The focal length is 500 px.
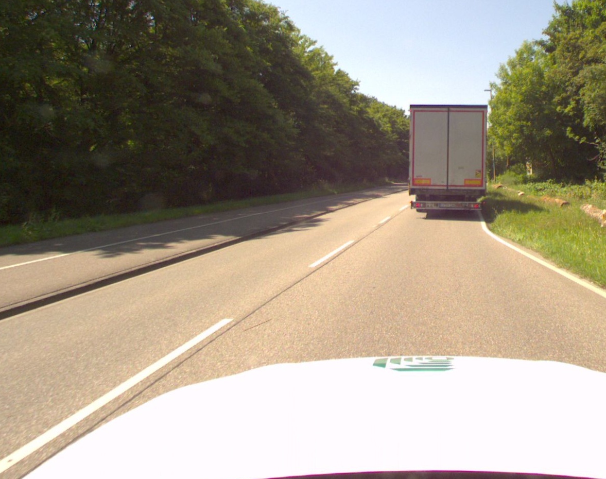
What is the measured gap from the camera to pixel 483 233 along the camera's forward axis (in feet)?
39.0

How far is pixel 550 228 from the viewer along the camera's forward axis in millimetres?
11212

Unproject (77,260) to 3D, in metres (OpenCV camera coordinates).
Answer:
(-4.15, 0.31, 10.90)

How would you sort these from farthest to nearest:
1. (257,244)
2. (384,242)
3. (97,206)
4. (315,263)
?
1. (97,206)
2. (257,244)
3. (384,242)
4. (315,263)

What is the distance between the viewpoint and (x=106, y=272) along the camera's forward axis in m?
9.72

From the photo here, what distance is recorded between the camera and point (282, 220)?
59.3ft

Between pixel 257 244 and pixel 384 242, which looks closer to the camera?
pixel 384 242

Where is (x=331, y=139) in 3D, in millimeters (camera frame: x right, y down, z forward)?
(2613, -8370, 42157)

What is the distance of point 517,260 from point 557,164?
32358mm

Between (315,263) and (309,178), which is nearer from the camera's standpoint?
(315,263)

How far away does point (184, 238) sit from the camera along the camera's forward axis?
13.8 m

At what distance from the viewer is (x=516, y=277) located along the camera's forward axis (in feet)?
22.0

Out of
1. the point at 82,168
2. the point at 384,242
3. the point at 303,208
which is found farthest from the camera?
the point at 303,208

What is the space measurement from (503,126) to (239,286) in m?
31.0

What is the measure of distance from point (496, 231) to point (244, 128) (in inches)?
653

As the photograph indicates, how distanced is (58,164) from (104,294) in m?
14.6

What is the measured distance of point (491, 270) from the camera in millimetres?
7304

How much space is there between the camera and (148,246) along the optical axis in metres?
12.5

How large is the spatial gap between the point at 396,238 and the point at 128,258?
5559 millimetres

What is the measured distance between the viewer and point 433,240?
11.0 metres

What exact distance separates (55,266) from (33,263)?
0.60 metres

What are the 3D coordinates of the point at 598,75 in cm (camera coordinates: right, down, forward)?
(1275, -687, 1888)

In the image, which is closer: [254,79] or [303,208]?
[303,208]
